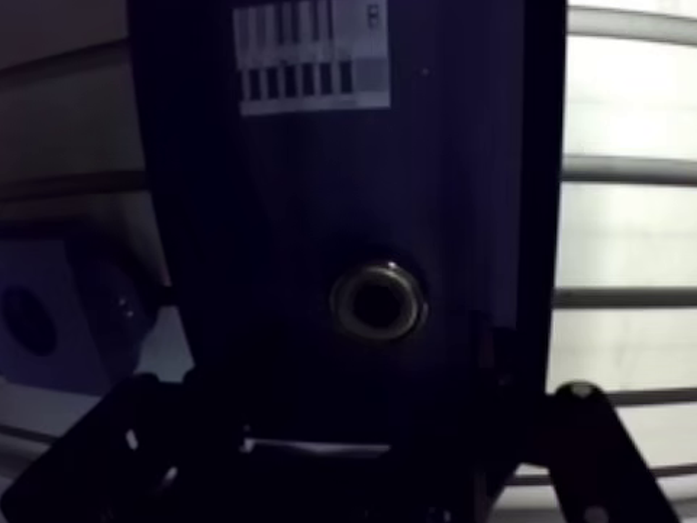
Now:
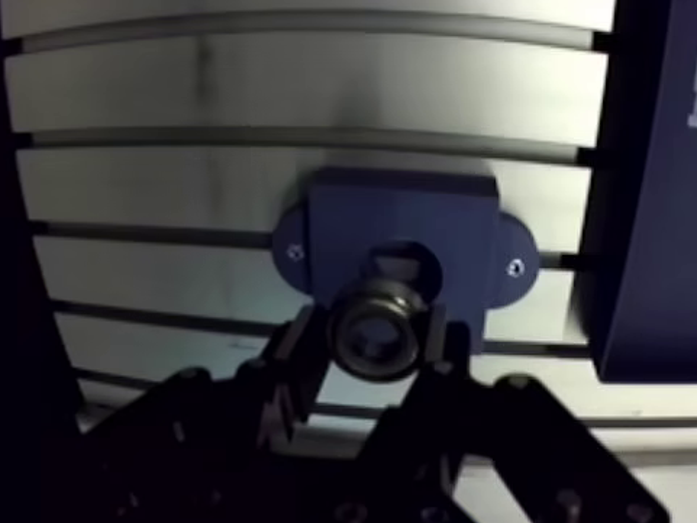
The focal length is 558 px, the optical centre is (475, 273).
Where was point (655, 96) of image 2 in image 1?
[132, 98]
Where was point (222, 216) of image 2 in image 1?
out of view
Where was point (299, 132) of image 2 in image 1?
out of view
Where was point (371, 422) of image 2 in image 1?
hidden
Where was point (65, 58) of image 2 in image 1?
out of view
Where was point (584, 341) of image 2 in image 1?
hidden
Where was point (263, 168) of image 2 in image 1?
out of view
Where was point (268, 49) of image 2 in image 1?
out of view
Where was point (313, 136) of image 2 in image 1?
out of view
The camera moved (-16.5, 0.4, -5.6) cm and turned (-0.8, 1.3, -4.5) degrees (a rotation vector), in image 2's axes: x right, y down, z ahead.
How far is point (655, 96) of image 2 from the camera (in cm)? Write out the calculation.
Match in image 1: (132, 98)
Lens distortion: too large to triangulate
Estimated depth ≈ 18.8 cm
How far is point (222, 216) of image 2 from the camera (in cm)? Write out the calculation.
Match in image 1: out of view, so can't triangulate
Estimated depth ≈ 23.6 cm
